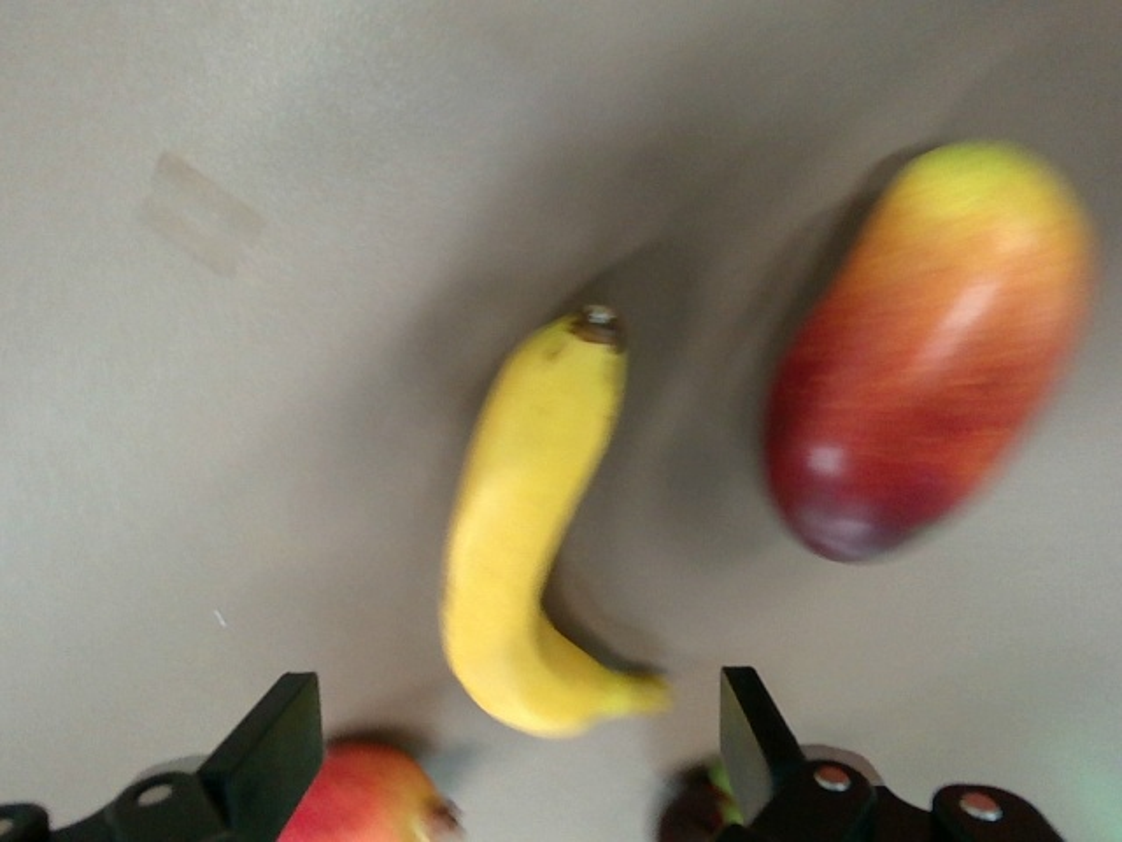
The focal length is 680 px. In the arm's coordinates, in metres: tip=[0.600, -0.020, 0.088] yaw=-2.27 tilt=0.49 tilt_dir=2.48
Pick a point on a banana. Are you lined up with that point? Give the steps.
Banana: at (525, 537)
Where the gripper would land: (528, 516)
Offset right in the picture ≈ -0.001 m
Offset up in the picture ≈ -0.009 m
Picture right, in the arm's axes = (cos(yaw), sin(yaw)) = (cos(-2.27), sin(-2.27)) = (-0.644, -0.765)
Picture up, in the arm's axes = (-sin(yaw), cos(yaw)) = (0.765, -0.644)
Move = offset right × picture right + offset up × picture up = -0.001 × (-0.644, -0.765) + (-0.009) × (0.765, -0.644) = (-0.006, 0.007) m
Goal = tip + move = (0.600, -0.020) + (-0.006, 0.007) = (0.594, -0.013) m
Distance to move = √((-0.006)² + 0.007²) = 0.009 m
Lined up (within 0.02 m)? 0.009 < 0.02, so yes
